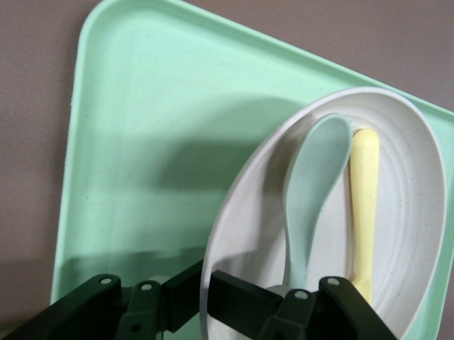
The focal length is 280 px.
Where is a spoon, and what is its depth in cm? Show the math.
Pixel: (320, 159)
Endpoints: (286, 255), (335, 113)
Span in pixels = sqrt((335 - 286)^2 + (255 - 113)^2) = 150 px
Real span ≈ 7.8 cm
Depth = focal length * real span / span in pixels = 280 * 7.8 / 150 = 14.6 cm
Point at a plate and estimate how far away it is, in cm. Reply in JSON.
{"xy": [246, 244], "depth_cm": 14.3}
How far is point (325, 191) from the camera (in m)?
0.151
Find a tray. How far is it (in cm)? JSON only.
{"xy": [181, 88], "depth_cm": 15.0}
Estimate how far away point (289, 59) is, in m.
0.179
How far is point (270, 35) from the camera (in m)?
0.175
